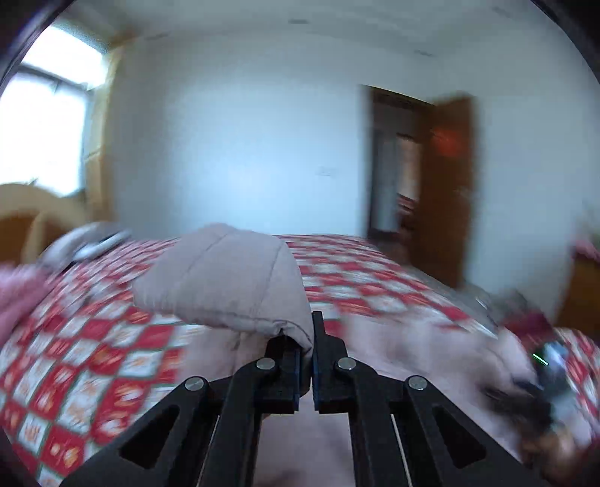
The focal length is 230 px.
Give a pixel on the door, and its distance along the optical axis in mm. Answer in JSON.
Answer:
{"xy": [446, 187], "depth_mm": 1958}

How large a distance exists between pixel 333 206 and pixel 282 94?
1.258 m

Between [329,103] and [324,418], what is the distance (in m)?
2.442

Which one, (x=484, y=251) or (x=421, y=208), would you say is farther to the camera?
(x=421, y=208)

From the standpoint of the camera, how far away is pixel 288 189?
2125 millimetres

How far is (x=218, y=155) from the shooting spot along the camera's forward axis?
1892 millimetres

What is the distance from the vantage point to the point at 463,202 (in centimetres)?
175.0

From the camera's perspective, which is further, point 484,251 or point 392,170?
point 392,170

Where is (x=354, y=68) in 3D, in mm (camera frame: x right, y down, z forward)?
(574, -2044, 1831)

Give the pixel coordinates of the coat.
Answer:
(225, 277)

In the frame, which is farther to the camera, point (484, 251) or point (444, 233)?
point (444, 233)

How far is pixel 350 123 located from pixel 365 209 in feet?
3.081

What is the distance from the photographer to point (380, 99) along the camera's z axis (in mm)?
2111

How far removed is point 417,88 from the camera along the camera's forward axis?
6.530 feet

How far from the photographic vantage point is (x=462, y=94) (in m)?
1.503

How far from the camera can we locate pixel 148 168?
1.739 metres

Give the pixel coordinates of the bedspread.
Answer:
(93, 337)

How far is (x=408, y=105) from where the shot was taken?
6.925 ft

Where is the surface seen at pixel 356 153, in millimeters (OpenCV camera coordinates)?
(552, -1059, 2147)

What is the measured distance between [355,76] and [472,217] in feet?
6.162

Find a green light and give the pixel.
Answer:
(540, 359)
